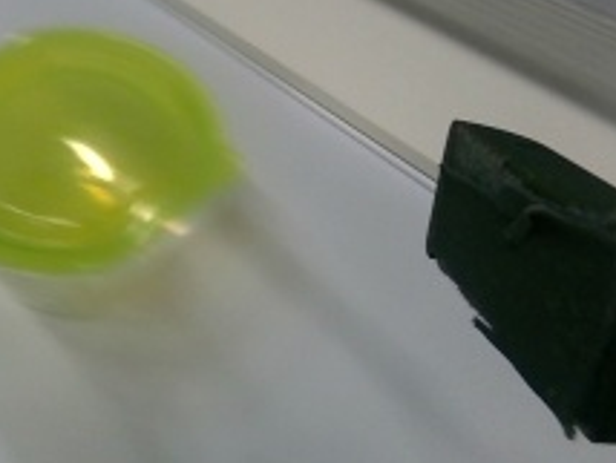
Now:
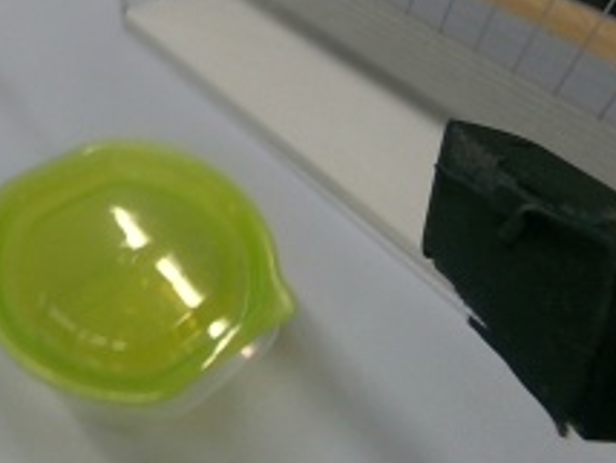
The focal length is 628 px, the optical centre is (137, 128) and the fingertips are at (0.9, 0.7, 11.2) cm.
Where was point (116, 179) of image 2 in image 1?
[50, 65]
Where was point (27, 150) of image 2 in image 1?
out of view
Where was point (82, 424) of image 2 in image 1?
[37, 316]
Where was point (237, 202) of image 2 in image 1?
[178, 83]
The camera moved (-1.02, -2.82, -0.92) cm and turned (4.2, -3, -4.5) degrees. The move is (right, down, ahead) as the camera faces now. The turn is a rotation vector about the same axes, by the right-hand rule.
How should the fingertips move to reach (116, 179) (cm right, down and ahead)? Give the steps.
Same point in image 1: (50, 65)
Lens distortion: small
With the camera's turn undone = (50, 65) rotated by (-4.2, 3, 4.5) degrees = (87, 106)
Disparity in y = 106 - 179 = -73 px
Pixels from centre = 106 - 128 = -22 px
Depth = (focal length × move down - pixels from centre × move ahead) / disparity = (628 × (-2.82) - (-22) × (-0.92)) / (-73) = (-1770.96 - 20.24) / (-73) = -1791.2 / (-73) = 24.5 cm
Right of the camera = (x - centre x) × depth / focal length = (116 - 137) × 24.5 / 628 = -0.8 cm
Down from the camera = (y - centre y) × depth / focal length = (179 - 128) × 24.5 / 628 = 2.0 cm
From the fingertips = (right, down, depth) - fingertips = (-0.8, 2.0, 24.5) - (0.9, 0.7, 11.2) = (-1.7, 1.3, 13.3) cm
Would the fingertips close on that exact spot? no
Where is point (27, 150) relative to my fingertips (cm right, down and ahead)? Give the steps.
Same point in image 1: out of view, so can't triangulate
Depth ≈ 33.9 cm
Right of the camera = (x - centre x) × depth / focal length = (27 - 137) × 33.9 / 628 = -5.9 cm
Down from the camera = (y - centre y) × depth / focal length = (150 - 128) × 33.9 / 628 = 1.2 cm
From the fingertips = (right, down, depth) - fingertips = (-5.9, 1.2, 33.9) - (0.9, 0.7, 11.2) = (-6.8, 0.5, 22.7) cm
Would the fingertips close on that exact spot? no
